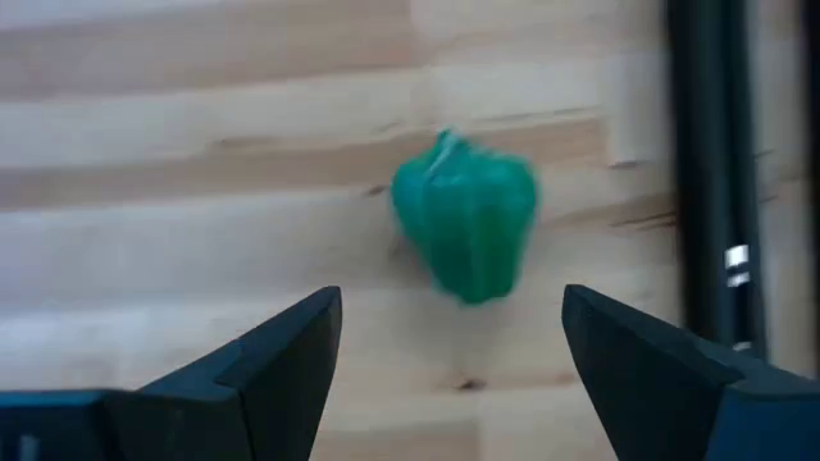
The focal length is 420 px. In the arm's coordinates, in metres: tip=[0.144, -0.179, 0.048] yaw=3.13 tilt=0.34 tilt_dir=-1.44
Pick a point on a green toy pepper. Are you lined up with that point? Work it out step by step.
Green toy pepper: pixel (464, 227)
Spot straight below the gripper: (453, 284)
Offset right in the image ≈ 0.004 m
Offset up in the image ≈ 0.020 m
Image right, in the arm's axes = (cos(yaw), sin(yaw)) = (cos(3.13), sin(3.13)) = (-1.000, 0.012)
Image up, in the arm's axes = (-sin(yaw), cos(yaw)) = (-0.012, -1.000)
Move = offset right * image right + offset up * image up = 0.004 * (-1.000, 0.012) + 0.020 * (-0.012, -1.000) = (-0.004, -0.020) m
Goal = tip + move = (0.144, -0.179) + (-0.004, -0.020) = (0.140, -0.199) m
Length of the move = sqrt((-0.004)^2 + (-0.020)^2) = 0.02040 m
Lined up (within 0.02 m)? 0.02040 >= 0.02, so no
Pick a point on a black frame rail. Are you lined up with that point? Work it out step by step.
Black frame rail: pixel (714, 168)
Spot straight below the gripper: (453, 284)
Offset right in the image ≈ 0.099 m
Offset up in the image ≈ 0.042 m
Image right, in the arm's axes = (cos(yaw), sin(yaw)) = (cos(3.13), sin(3.13)) = (-1.000, 0.012)
Image up, in the arm's axes = (-sin(yaw), cos(yaw)) = (-0.012, -1.000)
Move = offset right * image right + offset up * image up = 0.099 * (-1.000, 0.012) + 0.042 * (-0.012, -1.000) = (-0.100, -0.041) m
Goal = tip + move = (0.144, -0.179) + (-0.100, -0.041) = (0.044, -0.220) m
Length of the move = sqrt((-0.100)^2 + (-0.041)^2) = 0.108 m
Lined up (within 0.02 m)? 0.108 >= 0.02, so no
